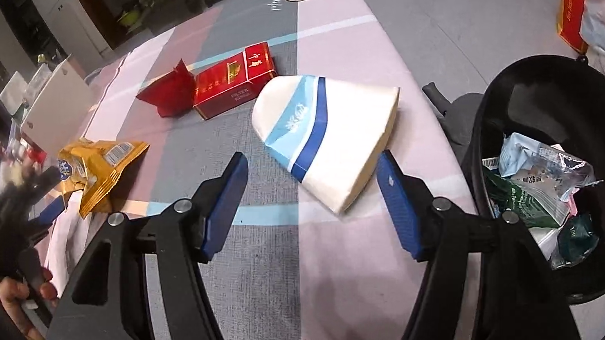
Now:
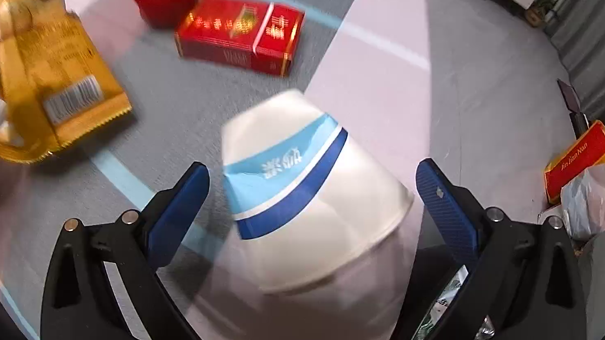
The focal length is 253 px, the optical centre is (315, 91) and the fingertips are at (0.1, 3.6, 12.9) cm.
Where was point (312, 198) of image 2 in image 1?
[326, 123]
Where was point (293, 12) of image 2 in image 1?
[259, 45]
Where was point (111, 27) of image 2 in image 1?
[146, 137]
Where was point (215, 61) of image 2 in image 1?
[230, 107]
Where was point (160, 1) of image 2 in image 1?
[170, 93]
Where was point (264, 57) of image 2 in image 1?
[258, 80]
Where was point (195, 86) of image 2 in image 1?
[226, 128]
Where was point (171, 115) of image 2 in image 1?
[221, 154]
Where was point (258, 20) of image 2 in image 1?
[240, 63]
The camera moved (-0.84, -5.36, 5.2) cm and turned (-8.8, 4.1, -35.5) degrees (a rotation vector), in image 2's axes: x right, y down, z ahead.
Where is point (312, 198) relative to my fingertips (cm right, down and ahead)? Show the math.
Same point in image 1: (326, 123)
Lens distortion: small
Without the rotation = (326, 123) rotated by (8.8, -4.1, 35.5) degrees = (300, 81)
Parallax in y = 81 - 198 = -117 px
Pixels from centre = 81 - 91 = -10 px
Depth = (focal length * move down - pixels from centre * move ahead) / parallax = (253 * (-5.36) - (-10) * 5.2) / (-117) = (-1356.08 - (-52)) / (-117) = -1304.08 / (-117) = 11.1 cm
Right of the camera: about -0.1 cm
Down from the camera: about 5.1 cm
Offset = (right, down, depth) - fingertips = (-0.1, 5.1, 11.1) - (0.1, 3.6, 12.9) = (-0.2, 1.5, -1.8) cm
Between the fingers? yes
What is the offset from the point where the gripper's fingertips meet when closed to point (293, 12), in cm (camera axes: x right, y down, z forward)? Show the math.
Same point in image 1: (259, 45)
Lens distortion: small
Without the rotation = (259, 45) rotated by (8.8, -4.1, 35.5) degrees = (290, -27)
Parallax in y = -27 - 12 = -39 px
Pixels from centre = -27 - 91 = -118 px
Depth = (focal length * move down - pixels from centre * move ahead) / parallax = (253 * (-5.36) - (-118) * 5.2) / (-39) = (-1356.08 - (-613.6)) / (-39) = -742.48 / (-39) = 19.0 cm
Right of the camera: about -1.7 cm
Down from the camera: about -6.2 cm
Offset = (right, down, depth) - fingertips = (-1.7, -6.2, 19.0) - (0.1, 3.6, 12.9) = (-1.8, -9.8, 6.1) cm
Between the fingers? no
